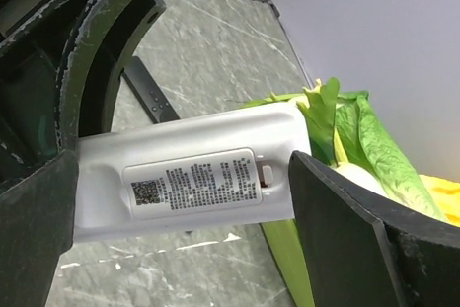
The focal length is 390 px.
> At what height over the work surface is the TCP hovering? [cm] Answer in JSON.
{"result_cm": 30.6}
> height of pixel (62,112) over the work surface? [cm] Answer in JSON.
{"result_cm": 29.7}
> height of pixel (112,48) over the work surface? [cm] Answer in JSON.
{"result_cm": 29.5}
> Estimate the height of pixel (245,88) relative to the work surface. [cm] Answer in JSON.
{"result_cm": 0.0}
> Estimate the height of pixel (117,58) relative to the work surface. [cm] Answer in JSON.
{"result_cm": 29.4}
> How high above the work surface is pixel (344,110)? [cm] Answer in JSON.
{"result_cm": 15.2}
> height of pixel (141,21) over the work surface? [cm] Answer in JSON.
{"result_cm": 31.1}
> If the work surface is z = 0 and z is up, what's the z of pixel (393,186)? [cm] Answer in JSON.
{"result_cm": 16.0}
